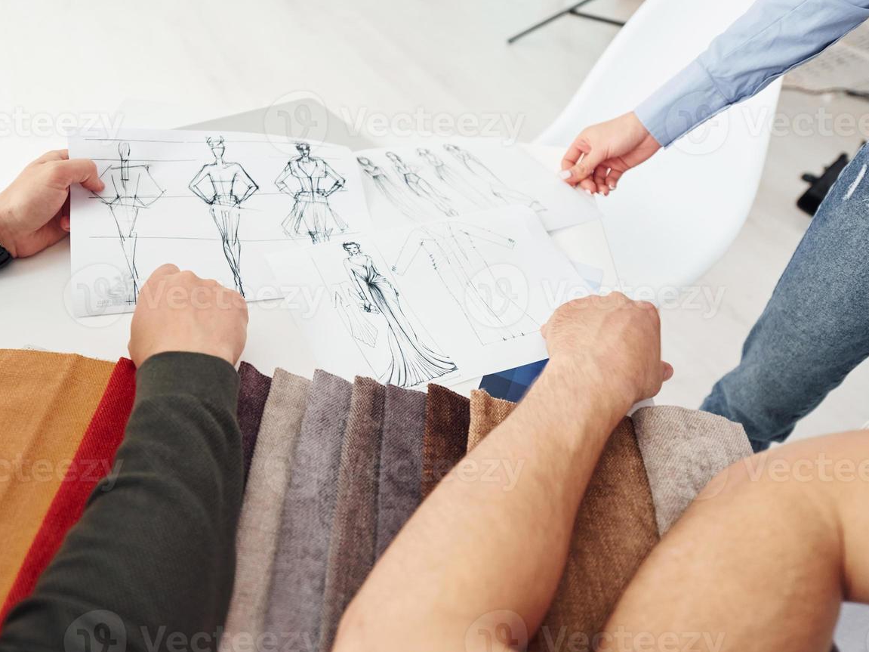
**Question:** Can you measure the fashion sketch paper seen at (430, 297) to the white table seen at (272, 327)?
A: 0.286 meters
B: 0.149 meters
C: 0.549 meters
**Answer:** B

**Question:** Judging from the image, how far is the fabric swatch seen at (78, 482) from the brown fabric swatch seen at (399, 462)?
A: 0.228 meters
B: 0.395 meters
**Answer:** A

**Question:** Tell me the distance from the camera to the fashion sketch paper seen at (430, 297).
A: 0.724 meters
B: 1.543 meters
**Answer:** A

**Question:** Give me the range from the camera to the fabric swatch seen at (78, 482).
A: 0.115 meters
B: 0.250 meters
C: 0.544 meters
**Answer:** C

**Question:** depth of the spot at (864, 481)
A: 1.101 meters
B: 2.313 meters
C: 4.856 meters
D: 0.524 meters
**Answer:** D

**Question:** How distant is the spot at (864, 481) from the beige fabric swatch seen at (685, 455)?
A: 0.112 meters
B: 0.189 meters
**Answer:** A

